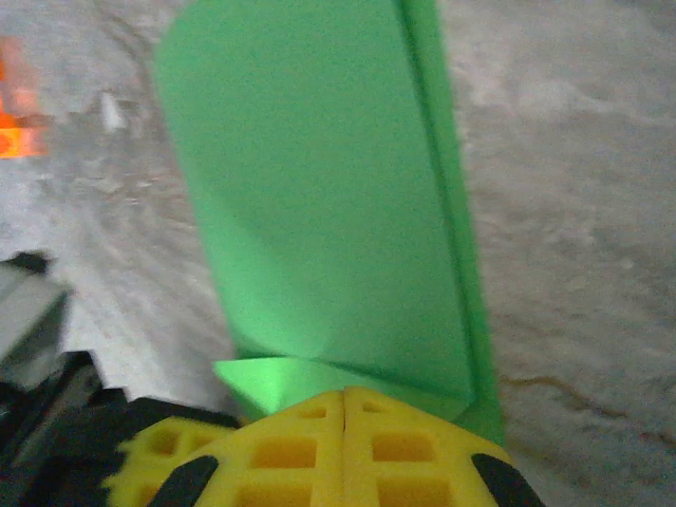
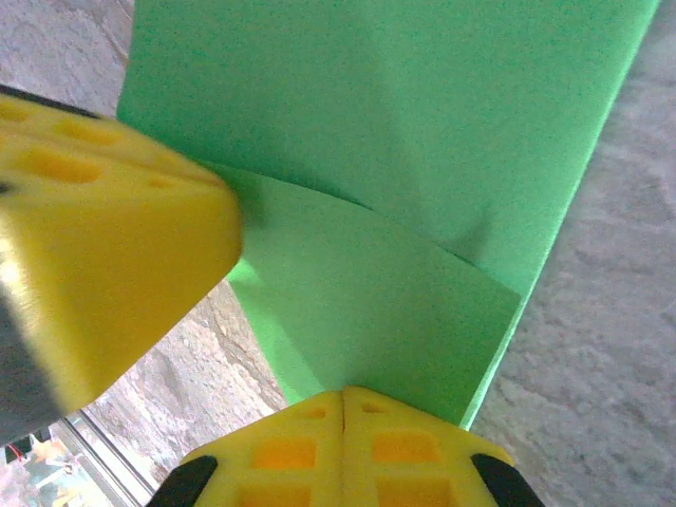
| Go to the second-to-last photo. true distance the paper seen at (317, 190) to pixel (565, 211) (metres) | 0.06 |
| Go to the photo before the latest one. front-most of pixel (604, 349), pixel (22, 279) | pixel (604, 349) |
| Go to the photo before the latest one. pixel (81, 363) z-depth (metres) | 0.16 |
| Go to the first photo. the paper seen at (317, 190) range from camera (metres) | 0.11 |
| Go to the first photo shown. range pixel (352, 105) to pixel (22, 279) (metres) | 0.09 |
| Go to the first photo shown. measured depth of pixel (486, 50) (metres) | 0.07 |
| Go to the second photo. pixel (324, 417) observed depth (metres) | 0.08 |
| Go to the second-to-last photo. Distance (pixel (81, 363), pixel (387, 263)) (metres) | 0.14 |
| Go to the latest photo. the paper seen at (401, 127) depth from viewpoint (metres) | 0.06 |
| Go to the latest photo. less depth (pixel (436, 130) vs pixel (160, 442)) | pixel (436, 130) |
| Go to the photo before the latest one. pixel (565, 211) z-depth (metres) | 0.07 |
